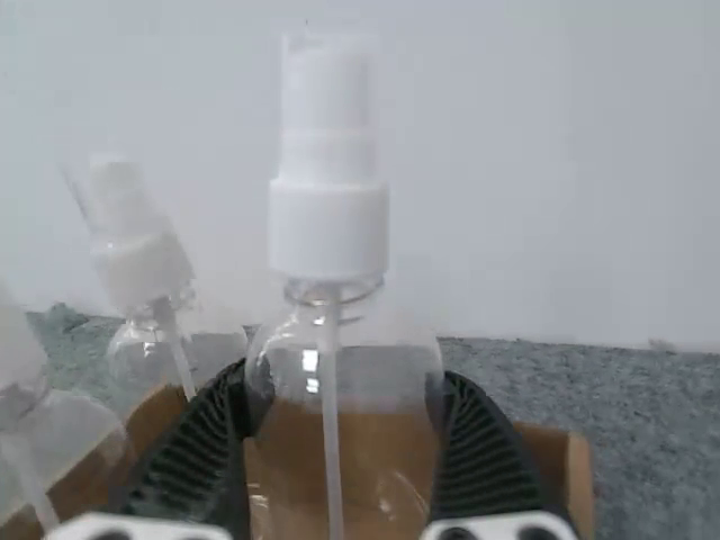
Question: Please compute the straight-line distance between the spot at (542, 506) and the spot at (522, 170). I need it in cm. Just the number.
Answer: 22.8

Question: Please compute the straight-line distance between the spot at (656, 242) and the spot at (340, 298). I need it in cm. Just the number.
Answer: 23.5

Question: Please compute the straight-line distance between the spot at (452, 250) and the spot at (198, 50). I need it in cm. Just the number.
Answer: 19.7

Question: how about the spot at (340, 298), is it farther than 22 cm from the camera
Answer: no

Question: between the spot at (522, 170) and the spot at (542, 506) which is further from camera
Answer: spot at (522, 170)

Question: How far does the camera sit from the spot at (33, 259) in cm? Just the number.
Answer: 43.6

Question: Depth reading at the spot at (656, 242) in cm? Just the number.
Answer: 27.3

